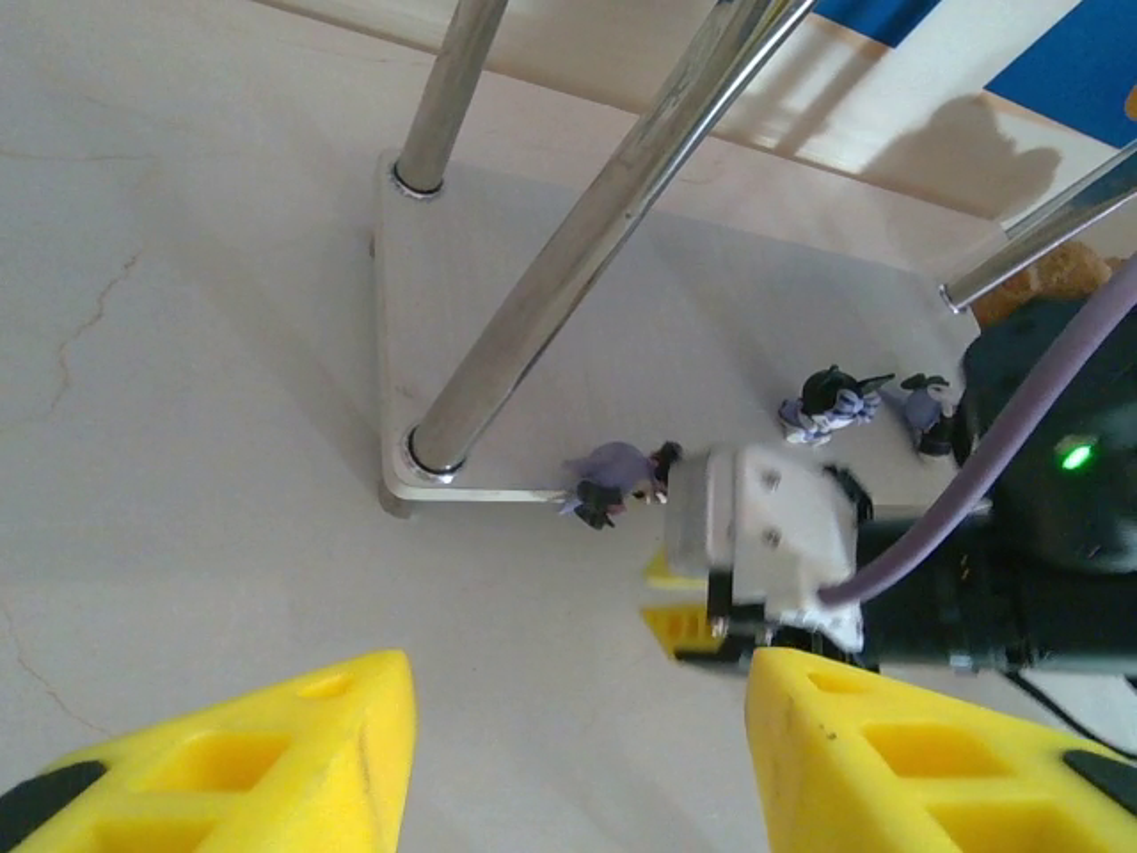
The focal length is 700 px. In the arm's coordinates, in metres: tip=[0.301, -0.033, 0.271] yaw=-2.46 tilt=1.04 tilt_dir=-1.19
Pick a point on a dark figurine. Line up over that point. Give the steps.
Dark figurine: pixel (613, 471)
Going straight down, the gripper lands at: (312, 782)
Offset right in the image ≈ 0.098 m
Offset up in the image ≈ 0.124 m
Image right, in the arm's axes = (cos(yaw), sin(yaw)) = (cos(-2.46), sin(-2.46)) = (-0.777, -0.630)
Image up, in the arm's axes = (-sin(yaw), cos(yaw)) = (0.630, -0.777)
Move = offset right × image right + offset up × image up = 0.098 × (-0.777, -0.630) + 0.124 × (0.630, -0.777) = (0.002, -0.158) m
New position = tip + move = (0.301, -0.033) + (0.002, -0.158) = (0.303, -0.191) m
Length of the move = √(0.002² + (-0.158)²) = 0.158 m
Lined up before the move (within 0.02 m)? 0.158 ≥ 0.02, so no
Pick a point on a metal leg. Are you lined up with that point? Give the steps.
Metal leg: pixel (455, 71)
Going straight down, the gripper lands at: (312, 782)
Offset right in the image ≈ -0.006 m (measured parallel to the ground, though from here the point appears right of the landing spot)
Offset up in the image ≈ 0.277 m
Image right, in the arm's axes = (cos(yaw), sin(yaw)) = (cos(-2.46), sin(-2.46)) = (-0.777, -0.630)
Image up, in the arm's axes = (-sin(yaw), cos(yaw)) = (0.630, -0.777)
Move = offset right × image right + offset up × image up = -0.006 × (-0.777, -0.630) + 0.277 × (0.630, -0.777) = (0.179, -0.211) m
New position = tip + move = (0.301, -0.033) + (0.179, -0.211) = (0.480, -0.244) m
Length of the move = √(0.179² + (-0.211)²) = 0.277 m
Lined up (within 0.02 m)? 0.277 ≥ 0.02, so no
